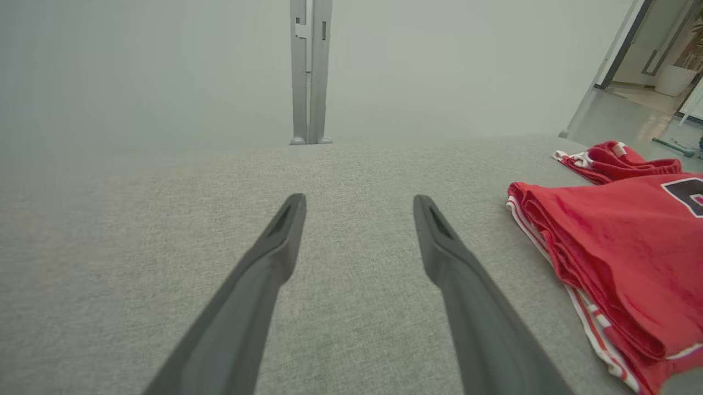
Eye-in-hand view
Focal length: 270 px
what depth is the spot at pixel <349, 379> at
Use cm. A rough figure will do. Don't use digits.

fourteen centimetres

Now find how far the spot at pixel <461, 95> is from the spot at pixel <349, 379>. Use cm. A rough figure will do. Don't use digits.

seventy-eight centimetres

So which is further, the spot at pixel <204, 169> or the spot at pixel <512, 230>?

the spot at pixel <204, 169>

